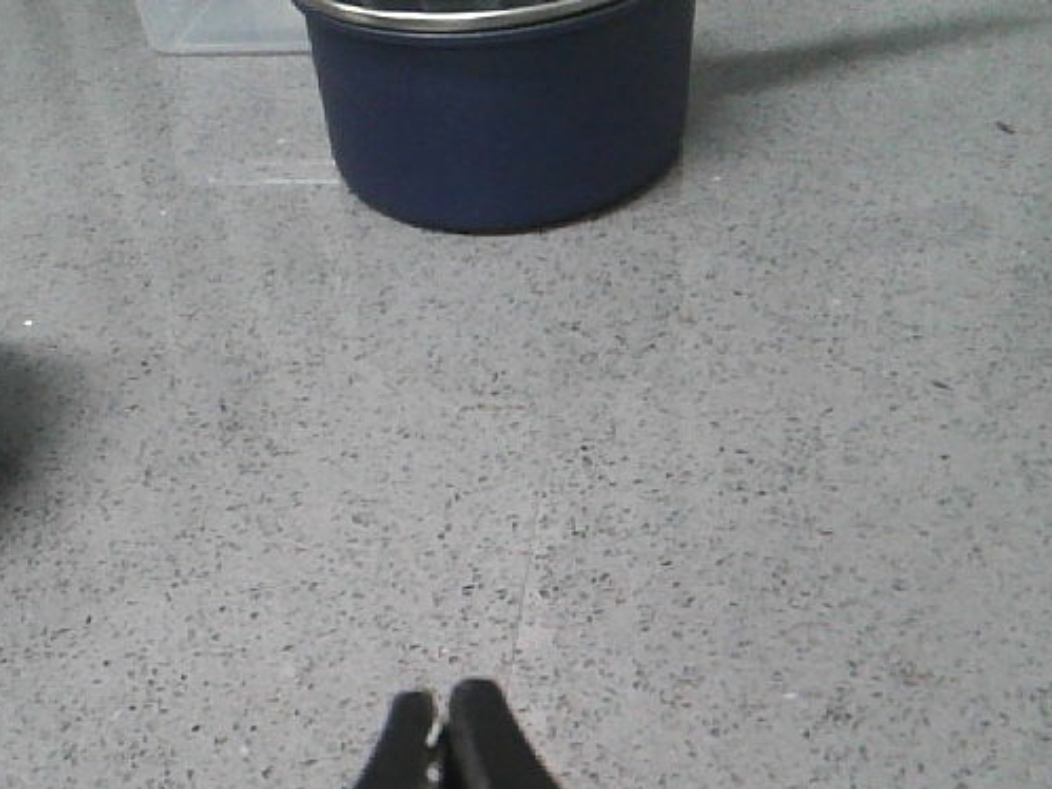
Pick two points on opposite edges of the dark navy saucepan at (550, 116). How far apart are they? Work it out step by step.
True span ≈ 14.8 cm
Endpoints: (325, 116), (684, 116)
Span in the image = 684 − 325 = 359 px
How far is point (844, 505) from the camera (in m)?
0.31
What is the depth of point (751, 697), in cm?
26.8
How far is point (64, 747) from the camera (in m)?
0.28
